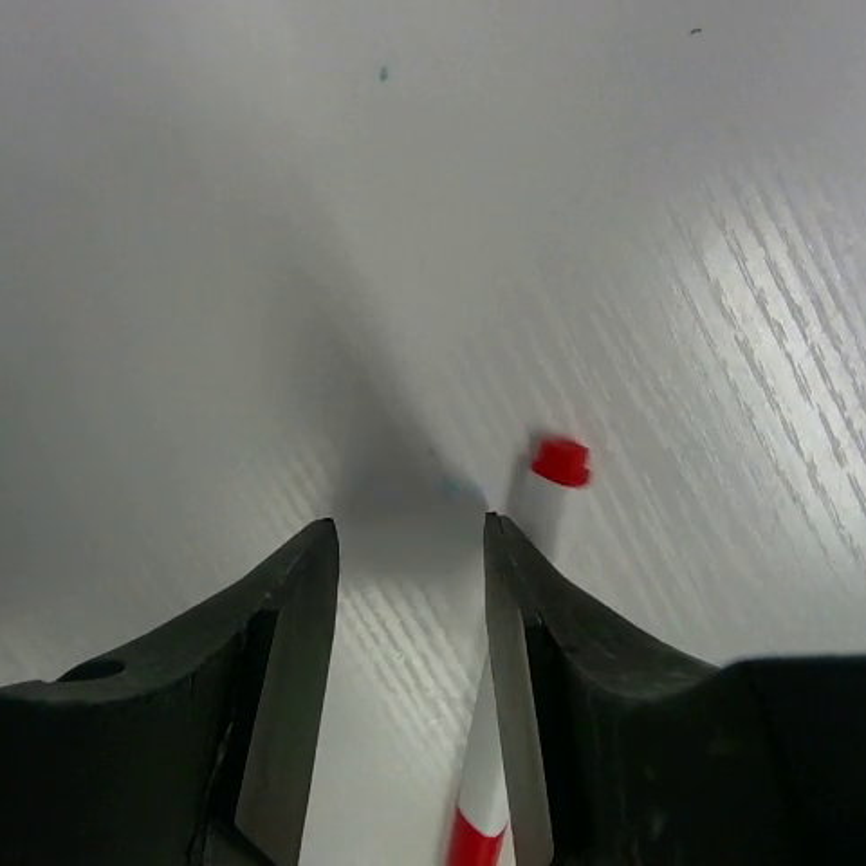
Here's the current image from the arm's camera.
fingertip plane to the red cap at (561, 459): 0.010 m
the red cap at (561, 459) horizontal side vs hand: right
